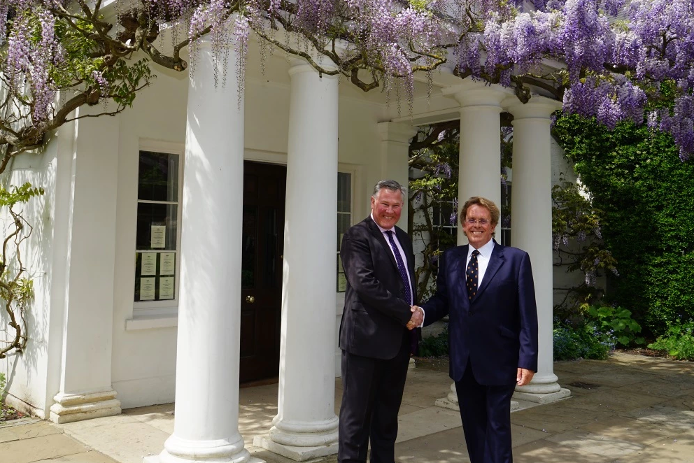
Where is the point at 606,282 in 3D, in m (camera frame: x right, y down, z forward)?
(4.25, 0.82, 11.14)

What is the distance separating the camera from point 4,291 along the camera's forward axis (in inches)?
230

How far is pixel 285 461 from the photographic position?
4.54 m

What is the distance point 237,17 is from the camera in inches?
156

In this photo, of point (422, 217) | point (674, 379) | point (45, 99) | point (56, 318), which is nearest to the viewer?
point (45, 99)

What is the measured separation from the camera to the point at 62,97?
219 inches

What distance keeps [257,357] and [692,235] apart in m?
6.59

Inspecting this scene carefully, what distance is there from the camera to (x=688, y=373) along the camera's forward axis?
323 inches

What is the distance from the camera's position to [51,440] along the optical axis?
4901mm

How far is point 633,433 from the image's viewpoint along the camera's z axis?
5483 millimetres

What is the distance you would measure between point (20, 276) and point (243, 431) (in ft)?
8.18

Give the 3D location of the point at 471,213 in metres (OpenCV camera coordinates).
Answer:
(0.72, -0.11, 3.94)

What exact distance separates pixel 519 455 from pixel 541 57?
3105 millimetres

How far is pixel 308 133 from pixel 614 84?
2875mm

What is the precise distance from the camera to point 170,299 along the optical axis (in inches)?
247

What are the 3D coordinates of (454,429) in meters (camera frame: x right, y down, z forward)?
(0.86, 1.58, 5.49)

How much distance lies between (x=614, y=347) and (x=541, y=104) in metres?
4.95

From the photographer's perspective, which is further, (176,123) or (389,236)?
(176,123)

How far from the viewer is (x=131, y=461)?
4470mm

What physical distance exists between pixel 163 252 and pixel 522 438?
11.5 ft

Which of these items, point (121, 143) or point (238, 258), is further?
point (121, 143)

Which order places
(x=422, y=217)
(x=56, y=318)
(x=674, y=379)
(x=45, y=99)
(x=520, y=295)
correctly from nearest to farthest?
(x=520, y=295)
(x=45, y=99)
(x=56, y=318)
(x=674, y=379)
(x=422, y=217)

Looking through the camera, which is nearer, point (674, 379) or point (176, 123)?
point (176, 123)
